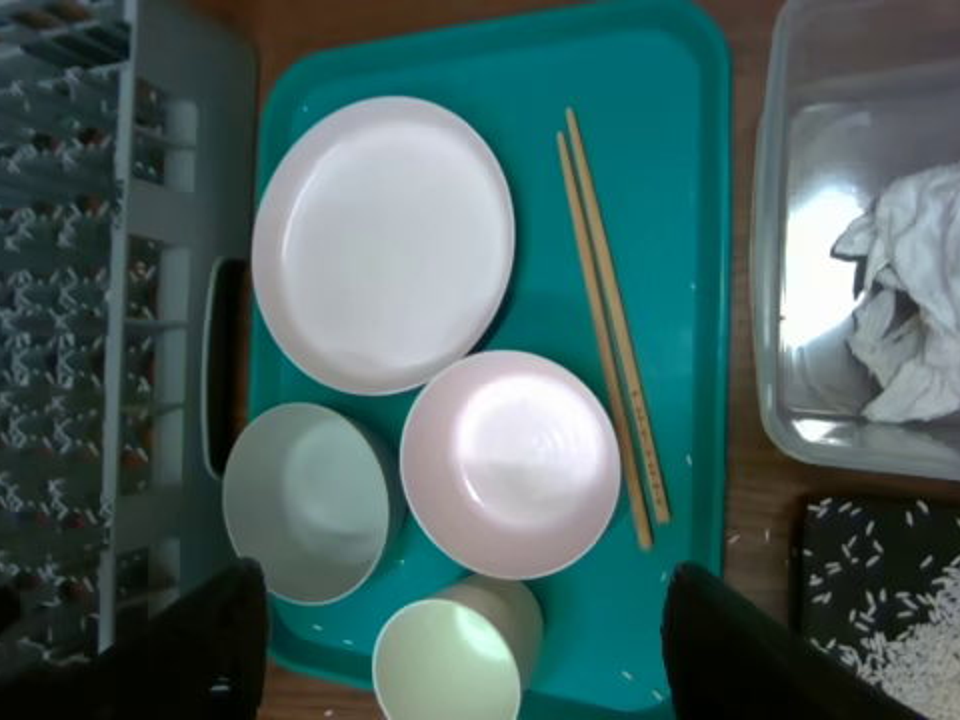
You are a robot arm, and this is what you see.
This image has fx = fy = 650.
In order to align with the teal tray at (625, 59), should the arm translate left or right?

Right

By how much should the gripper move forward to bring its tips level with the teal tray at (625, 59), in meters?

About 0.337 metres

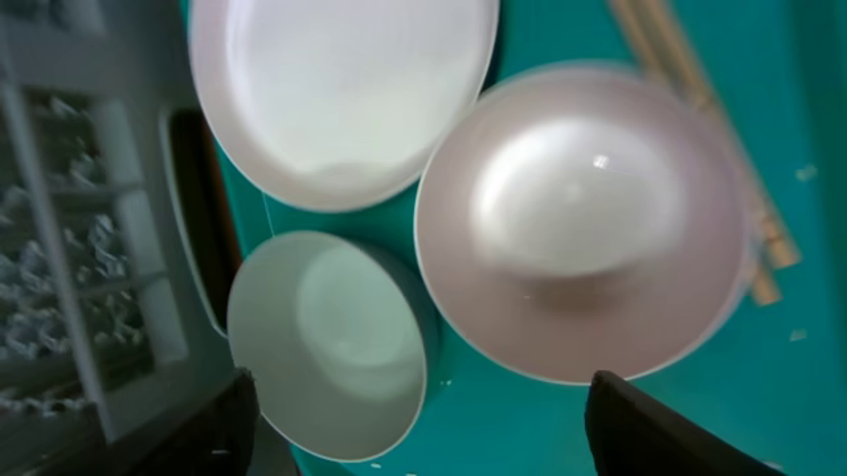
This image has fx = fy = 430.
In order to align with the white bowl at (331, 316), should the arm translate left or right?

Left

By how much should the gripper move forward to bring its tips level with the white bowl at (331, 316), in meters?

About 0.147 metres

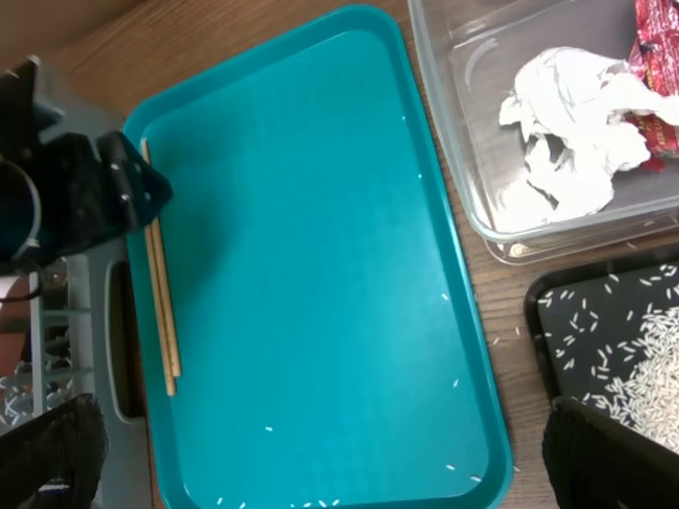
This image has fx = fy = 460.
In order to align with the red wrapper at (674, 58), should the arm translate left or right?

Right

By how much should the gripper move forward to bring its tips level with the red wrapper at (674, 58), in meters?

About 0.232 metres

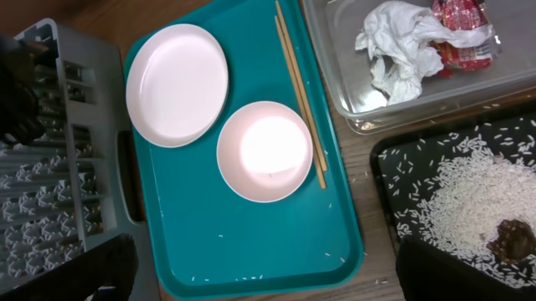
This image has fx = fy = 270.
In order to align with the teal tray at (287, 249), should the arm translate left or right?

Right

By how much should the gripper move forward to bring its tips level with the teal tray at (287, 249), in meters?

About 0.195 metres

